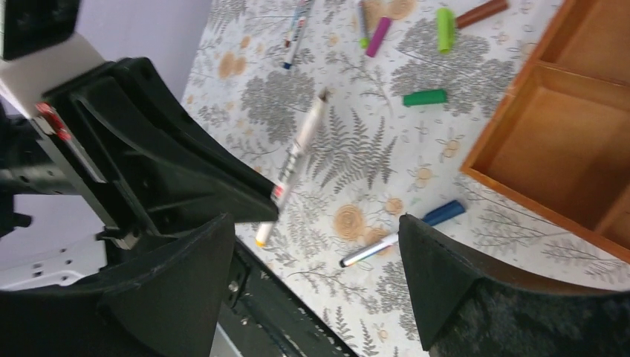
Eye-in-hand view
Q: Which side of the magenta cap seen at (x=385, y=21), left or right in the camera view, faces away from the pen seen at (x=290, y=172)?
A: Right
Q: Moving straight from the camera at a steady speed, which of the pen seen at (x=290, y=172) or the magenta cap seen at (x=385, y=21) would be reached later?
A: The magenta cap
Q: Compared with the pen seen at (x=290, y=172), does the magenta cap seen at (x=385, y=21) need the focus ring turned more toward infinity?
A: Yes
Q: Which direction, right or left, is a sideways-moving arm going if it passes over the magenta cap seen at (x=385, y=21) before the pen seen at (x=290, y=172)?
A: Left
